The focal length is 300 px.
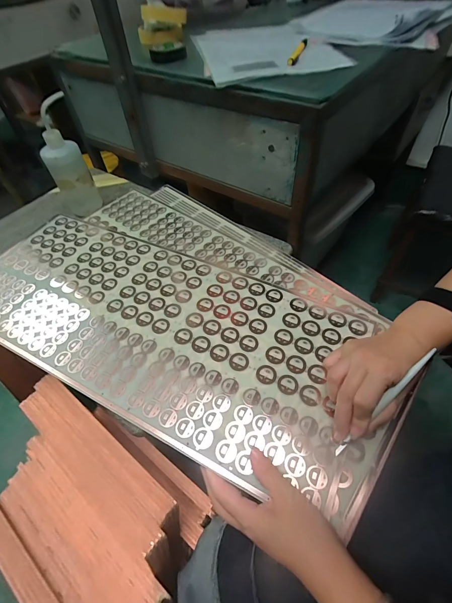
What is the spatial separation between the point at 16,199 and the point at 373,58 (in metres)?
1.397

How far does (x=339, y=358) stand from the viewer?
1.145ft

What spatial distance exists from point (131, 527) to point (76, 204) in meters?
0.582

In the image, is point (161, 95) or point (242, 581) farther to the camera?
point (161, 95)

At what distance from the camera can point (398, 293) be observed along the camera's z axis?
974 millimetres

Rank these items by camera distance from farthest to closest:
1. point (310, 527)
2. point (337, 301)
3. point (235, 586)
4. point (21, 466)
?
point (21, 466) → point (337, 301) → point (235, 586) → point (310, 527)

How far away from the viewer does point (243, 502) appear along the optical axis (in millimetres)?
282

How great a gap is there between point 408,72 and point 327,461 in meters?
0.718

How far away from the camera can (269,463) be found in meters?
0.302

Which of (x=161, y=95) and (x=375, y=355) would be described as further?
(x=161, y=95)

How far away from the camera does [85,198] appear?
623mm

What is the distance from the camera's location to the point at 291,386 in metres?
0.356

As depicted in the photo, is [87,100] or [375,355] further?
[87,100]

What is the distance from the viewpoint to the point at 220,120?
0.481 metres

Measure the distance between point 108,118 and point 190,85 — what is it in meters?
0.285

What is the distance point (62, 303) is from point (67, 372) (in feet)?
0.398

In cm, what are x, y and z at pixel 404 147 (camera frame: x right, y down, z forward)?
(63.8, -54.8, 105.4)

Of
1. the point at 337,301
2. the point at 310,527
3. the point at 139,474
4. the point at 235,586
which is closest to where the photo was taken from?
the point at 310,527

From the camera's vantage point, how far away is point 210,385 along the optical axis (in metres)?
0.358

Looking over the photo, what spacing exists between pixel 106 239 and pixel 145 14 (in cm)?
44.6

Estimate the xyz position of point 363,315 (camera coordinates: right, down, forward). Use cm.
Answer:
(19.1, 2.0, 41.0)

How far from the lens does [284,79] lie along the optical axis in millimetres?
416

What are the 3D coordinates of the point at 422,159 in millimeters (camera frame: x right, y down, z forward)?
(843, -612, 1272)
